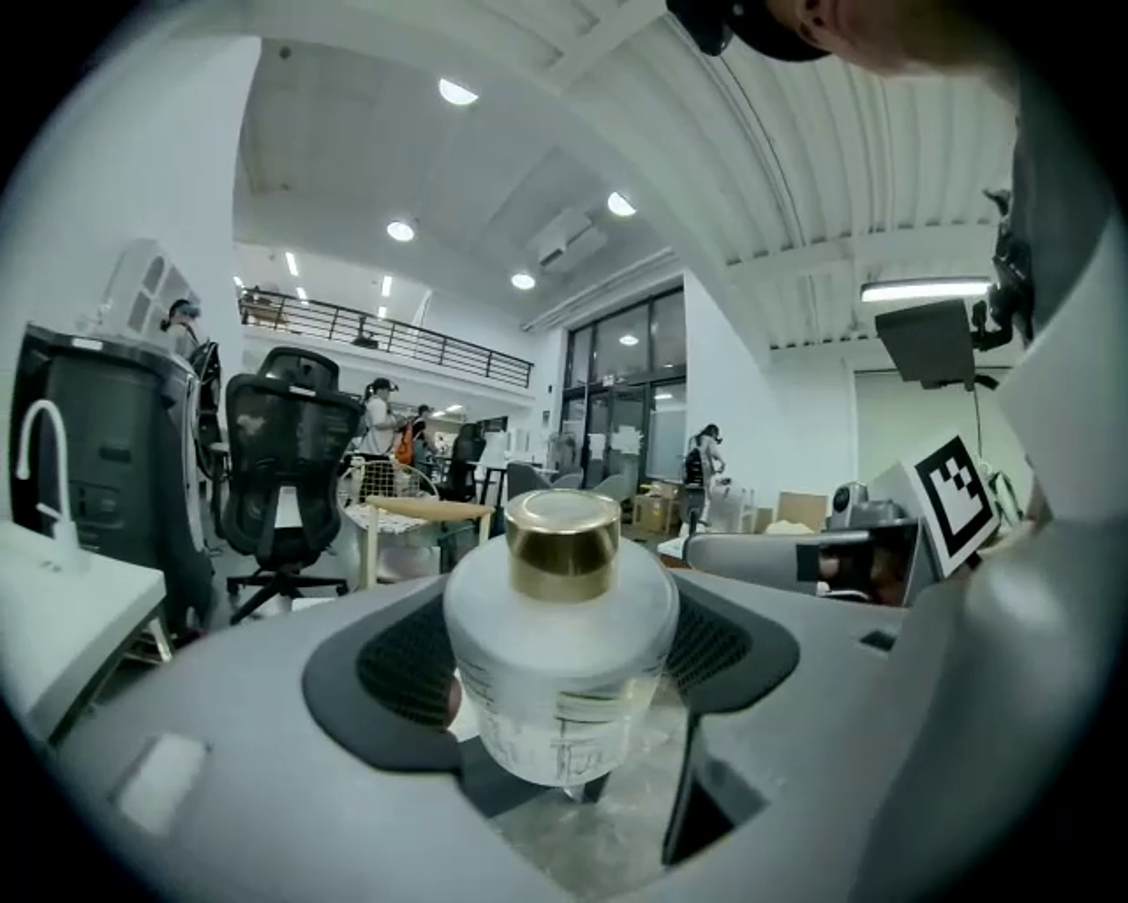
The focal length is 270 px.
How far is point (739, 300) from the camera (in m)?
1.969
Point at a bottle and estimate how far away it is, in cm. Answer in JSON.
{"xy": [561, 619], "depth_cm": 5.6}
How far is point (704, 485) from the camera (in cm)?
277.7
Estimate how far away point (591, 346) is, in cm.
612.6
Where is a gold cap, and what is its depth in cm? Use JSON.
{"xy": [561, 535], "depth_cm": 5.5}
